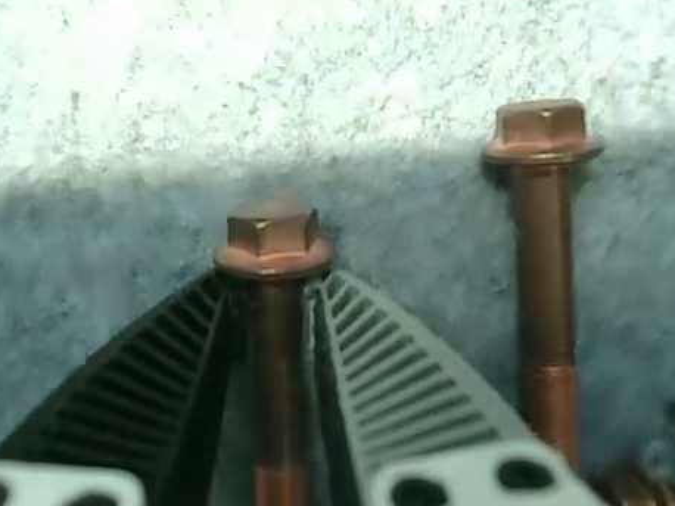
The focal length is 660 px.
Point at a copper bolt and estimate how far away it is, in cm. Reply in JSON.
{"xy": [538, 139], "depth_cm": 11.3}
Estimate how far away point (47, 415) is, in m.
0.087
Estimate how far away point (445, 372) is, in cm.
9.1
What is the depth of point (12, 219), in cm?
13.0
